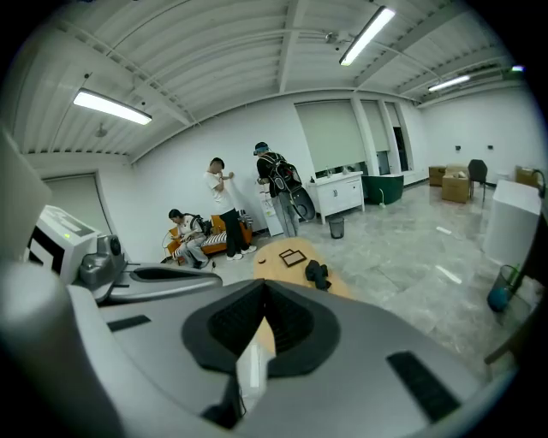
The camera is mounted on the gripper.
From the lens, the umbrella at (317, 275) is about 2.1 feet away.
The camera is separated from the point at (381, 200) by 6.6 feet.
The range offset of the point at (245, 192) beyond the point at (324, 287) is 6.2 feet.
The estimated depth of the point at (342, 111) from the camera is 7.2 feet.
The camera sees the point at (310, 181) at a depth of 7.8 feet.
